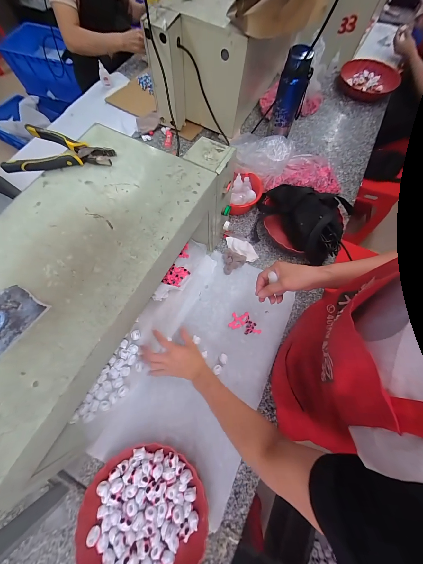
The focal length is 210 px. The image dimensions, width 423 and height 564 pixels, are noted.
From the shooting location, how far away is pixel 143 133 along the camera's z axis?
0.840 m

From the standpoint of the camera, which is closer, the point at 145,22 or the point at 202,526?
the point at 202,526

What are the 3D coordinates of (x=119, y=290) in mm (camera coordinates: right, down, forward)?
(-139, 13, 319)

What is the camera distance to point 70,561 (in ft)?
1.374

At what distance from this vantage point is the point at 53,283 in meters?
0.319

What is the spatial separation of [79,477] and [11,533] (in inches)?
5.71

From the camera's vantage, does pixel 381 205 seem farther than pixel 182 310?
Yes

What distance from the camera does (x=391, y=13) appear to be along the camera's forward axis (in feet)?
3.680

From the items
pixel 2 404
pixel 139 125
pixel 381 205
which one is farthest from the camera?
pixel 381 205

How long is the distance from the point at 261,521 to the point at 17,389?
1.435 m

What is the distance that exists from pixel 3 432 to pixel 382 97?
4.955 feet

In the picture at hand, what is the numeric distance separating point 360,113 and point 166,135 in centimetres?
82.7

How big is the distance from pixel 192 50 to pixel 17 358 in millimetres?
902

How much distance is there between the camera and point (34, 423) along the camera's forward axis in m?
0.257

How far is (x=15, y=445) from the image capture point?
24.9 centimetres

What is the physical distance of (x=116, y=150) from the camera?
1.358 feet

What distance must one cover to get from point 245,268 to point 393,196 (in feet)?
3.377

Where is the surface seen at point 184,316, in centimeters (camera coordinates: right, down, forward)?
(-7.4, 9.7, 58.6)

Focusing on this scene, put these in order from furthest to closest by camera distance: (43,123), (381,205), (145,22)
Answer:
(43,123)
(381,205)
(145,22)

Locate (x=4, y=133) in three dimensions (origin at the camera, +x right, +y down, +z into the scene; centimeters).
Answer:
(-173.3, -124.7, 176.5)

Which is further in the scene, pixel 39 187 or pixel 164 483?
pixel 164 483

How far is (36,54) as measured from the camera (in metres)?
1.757

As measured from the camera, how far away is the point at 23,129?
5.817 feet
